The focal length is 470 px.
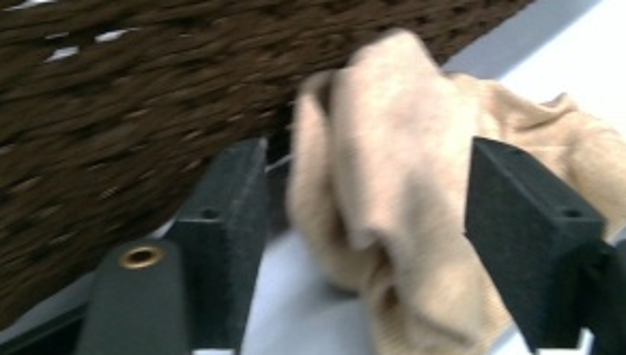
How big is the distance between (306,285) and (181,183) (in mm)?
50

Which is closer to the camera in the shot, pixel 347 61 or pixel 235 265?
pixel 235 265

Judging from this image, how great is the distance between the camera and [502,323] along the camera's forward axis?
5.55 inches

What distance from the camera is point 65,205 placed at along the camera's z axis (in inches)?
4.63

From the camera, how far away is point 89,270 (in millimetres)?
139

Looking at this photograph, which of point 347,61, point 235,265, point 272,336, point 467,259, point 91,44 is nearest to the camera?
point 235,265

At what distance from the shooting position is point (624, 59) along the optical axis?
240 mm

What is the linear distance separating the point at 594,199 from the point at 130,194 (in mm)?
146

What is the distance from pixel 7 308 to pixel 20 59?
73 millimetres

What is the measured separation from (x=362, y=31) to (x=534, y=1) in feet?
0.553

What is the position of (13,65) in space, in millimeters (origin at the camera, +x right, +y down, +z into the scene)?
(-57, -22, 89)

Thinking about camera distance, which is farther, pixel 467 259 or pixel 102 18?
pixel 467 259

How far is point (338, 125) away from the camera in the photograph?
126 mm

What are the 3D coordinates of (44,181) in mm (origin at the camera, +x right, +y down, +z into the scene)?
(-62, 1, 109)

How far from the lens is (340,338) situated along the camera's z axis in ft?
0.461

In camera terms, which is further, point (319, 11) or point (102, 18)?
point (319, 11)

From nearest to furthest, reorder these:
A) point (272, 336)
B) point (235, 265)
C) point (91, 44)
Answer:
1. point (235, 265)
2. point (91, 44)
3. point (272, 336)

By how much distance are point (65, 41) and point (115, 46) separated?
10 mm

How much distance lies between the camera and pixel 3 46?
0.279 feet

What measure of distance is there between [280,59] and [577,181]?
0.108 meters

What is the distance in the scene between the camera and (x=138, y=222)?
5.55 inches

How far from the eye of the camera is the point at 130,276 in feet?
0.215

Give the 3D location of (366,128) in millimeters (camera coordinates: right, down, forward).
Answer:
(14, -13, 121)
